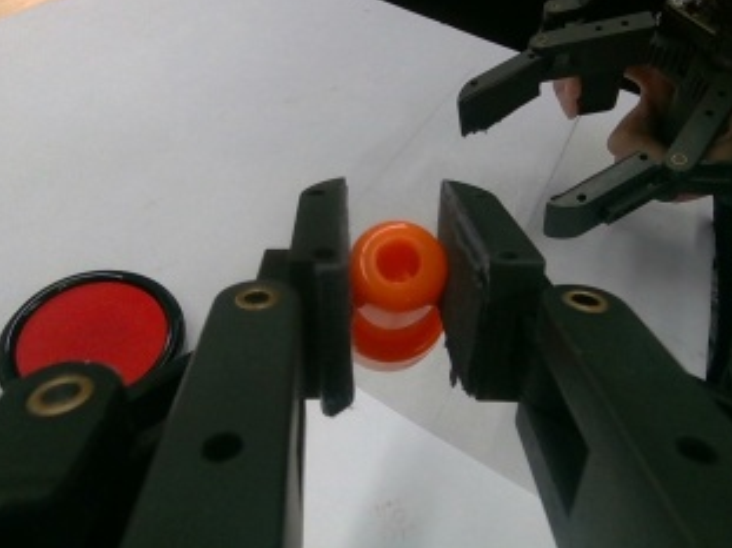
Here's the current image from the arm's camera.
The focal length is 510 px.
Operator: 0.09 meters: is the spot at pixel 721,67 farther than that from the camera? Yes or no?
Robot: yes
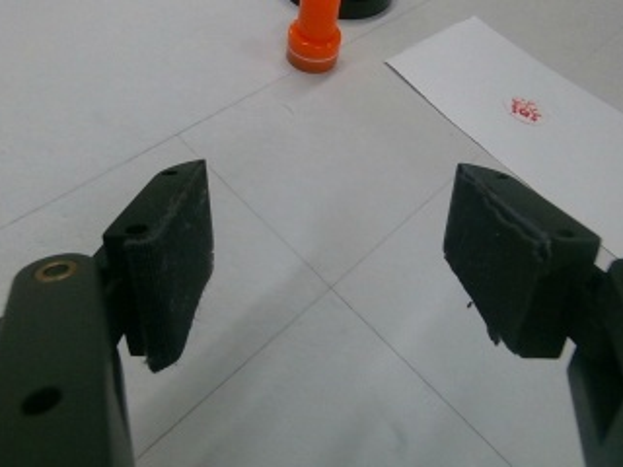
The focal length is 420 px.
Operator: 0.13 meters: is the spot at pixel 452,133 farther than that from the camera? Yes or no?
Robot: yes
